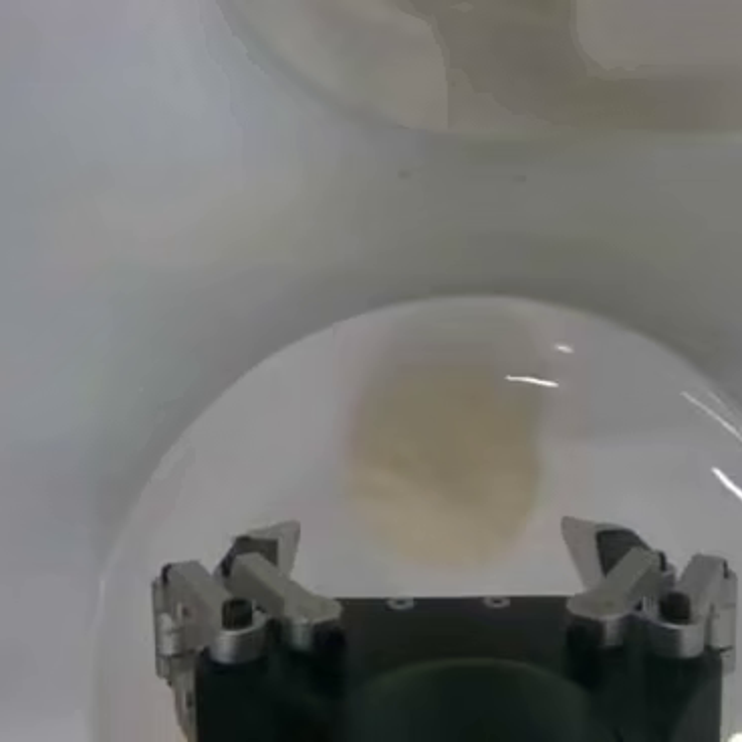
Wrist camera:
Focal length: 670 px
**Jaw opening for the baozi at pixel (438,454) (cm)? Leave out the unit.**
8.1

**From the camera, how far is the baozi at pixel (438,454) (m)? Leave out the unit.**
0.286

